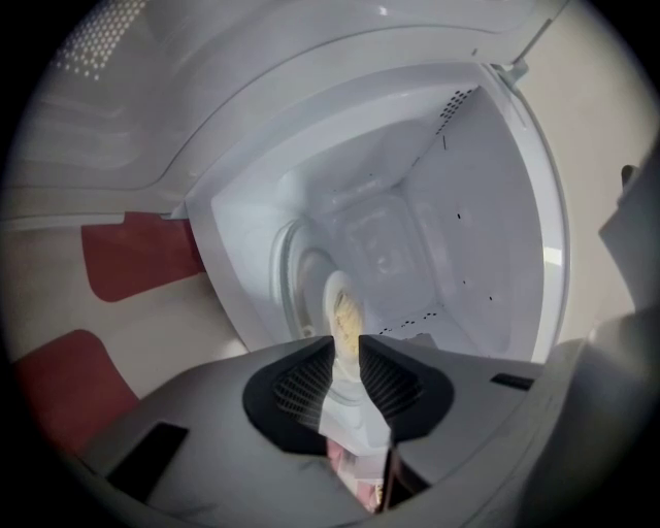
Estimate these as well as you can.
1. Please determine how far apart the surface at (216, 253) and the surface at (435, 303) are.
394 mm.
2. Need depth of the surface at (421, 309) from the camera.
325 mm.
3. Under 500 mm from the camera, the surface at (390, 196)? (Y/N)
Y.
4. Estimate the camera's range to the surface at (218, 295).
85 mm.
